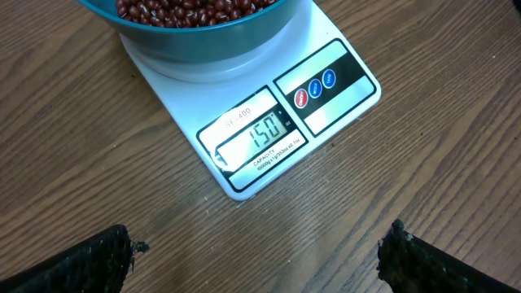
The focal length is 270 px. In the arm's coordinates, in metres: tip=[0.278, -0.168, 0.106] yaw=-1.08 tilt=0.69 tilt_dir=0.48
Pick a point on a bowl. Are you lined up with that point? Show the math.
Bowl: pixel (205, 44)
Where the gripper would land if lowered vertically: (258, 224)
Gap right in the image ≈ -0.030 m
Gap up in the image ≈ 0.098 m
Image right, in the arm's axes = (cos(yaw), sin(yaw)) = (cos(-1.08), sin(-1.08)) = (0.471, -0.882)
Image up, in the arm's axes = (-sin(yaw), cos(yaw)) = (0.882, 0.471)
Move = gap right × image right + gap up × image up = -0.030 × (0.471, -0.882) + 0.098 × (0.882, 0.471) = (0.072, 0.073) m
Goal = tip + move = (0.278, -0.168) + (0.072, 0.073) = (0.350, -0.095) m
Length of the move = √(0.072² + 0.073²) = 0.103 m
Lined up (within 0.02 m)? 0.103 ≥ 0.02, so no
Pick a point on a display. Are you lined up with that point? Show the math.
Display: pixel (257, 137)
Where the gripper would land if lowered vertically: (258, 224)
Gap right in the image ≈ -0.002 m
Gap up in the image ≈ 0.066 m
Image right, in the arm's axes = (cos(yaw), sin(yaw)) = (cos(-1.08), sin(-1.08)) = (0.471, -0.882)
Image up, in the arm's axes = (-sin(yaw), cos(yaw)) = (0.882, 0.471)
Move = gap right × image right + gap up × image up = -0.002 × (0.471, -0.882) + 0.066 × (0.882, 0.471) = (0.057, 0.033) m
Goal = tip + move = (0.278, -0.168) + (0.057, 0.033) = (0.335, -0.135) m
Length of the move = √(0.057² + 0.033²) = 0.066 m
Lined up (within 0.02 m)? 0.066 ≥ 0.02, so no
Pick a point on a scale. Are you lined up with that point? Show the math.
Scale: pixel (257, 105)
Where the gripper would land if lowered vertically: (258, 224)
Gap right in the image ≈ -0.002 m
Gap up in the image ≈ 0.091 m
Image right, in the arm's axes = (cos(yaw), sin(yaw)) = (cos(-1.08), sin(-1.08)) = (0.471, -0.882)
Image up, in the arm's axes = (-sin(yaw), cos(yaw)) = (0.882, 0.471)
Move = gap right × image right + gap up × image up = -0.002 × (0.471, -0.882) + 0.091 × (0.882, 0.471) = (0.079, 0.045) m
Goal = tip + move = (0.278, -0.168) + (0.079, 0.045) = (0.357, -0.123) m
Length of the move = √(0.079² + 0.045²) = 0.091 m
Lined up (within 0.02 m)? 0.091 ≥ 0.02, so no
